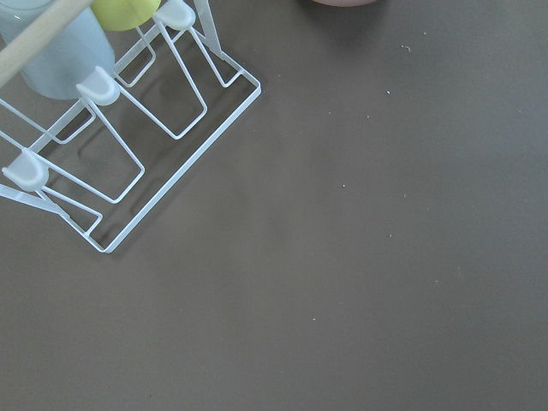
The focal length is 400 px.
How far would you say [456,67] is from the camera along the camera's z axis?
0.42 metres

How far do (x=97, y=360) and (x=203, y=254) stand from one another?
13.8 centimetres

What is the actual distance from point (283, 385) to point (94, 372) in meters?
0.18

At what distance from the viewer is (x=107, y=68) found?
322 millimetres

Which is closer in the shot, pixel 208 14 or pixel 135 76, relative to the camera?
pixel 208 14

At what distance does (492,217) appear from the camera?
15.32 inches

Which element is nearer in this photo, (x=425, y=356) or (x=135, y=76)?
(x=425, y=356)

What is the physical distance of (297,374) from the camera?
1.200 feet

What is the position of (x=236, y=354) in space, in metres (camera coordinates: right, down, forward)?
(-0.035, 0.136, 0.370)

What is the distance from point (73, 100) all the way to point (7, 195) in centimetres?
15.1

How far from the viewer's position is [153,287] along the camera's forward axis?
382 millimetres

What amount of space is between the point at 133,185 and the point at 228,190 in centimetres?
9.6

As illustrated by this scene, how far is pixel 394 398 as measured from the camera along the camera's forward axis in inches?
14.20

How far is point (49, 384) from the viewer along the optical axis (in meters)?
0.37

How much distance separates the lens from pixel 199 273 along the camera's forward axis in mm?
384

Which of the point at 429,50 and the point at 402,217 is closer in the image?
the point at 402,217

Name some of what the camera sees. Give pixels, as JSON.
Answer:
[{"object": "wire rack", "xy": [112, 145]}]

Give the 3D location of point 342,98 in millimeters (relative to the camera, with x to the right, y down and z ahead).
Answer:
(71, -114, 414)
